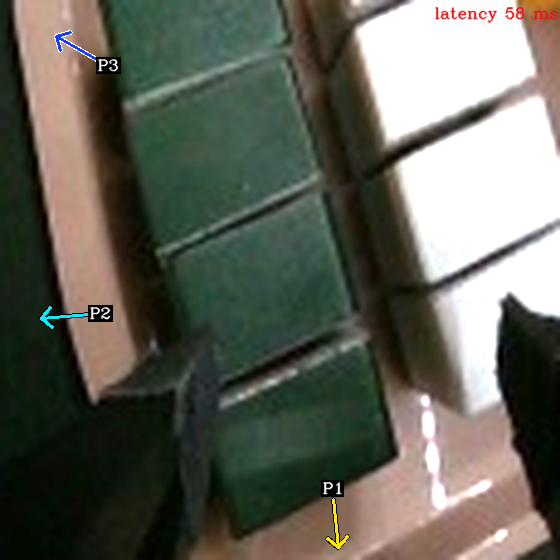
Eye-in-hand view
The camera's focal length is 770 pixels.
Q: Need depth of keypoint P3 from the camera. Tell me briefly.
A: I'd say 8.2 inches.
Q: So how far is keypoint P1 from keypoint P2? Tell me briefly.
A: roughly 3.7 inches
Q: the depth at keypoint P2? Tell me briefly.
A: It's 8.3 inches away.
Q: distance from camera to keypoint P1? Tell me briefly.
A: That's 8.3 inches.
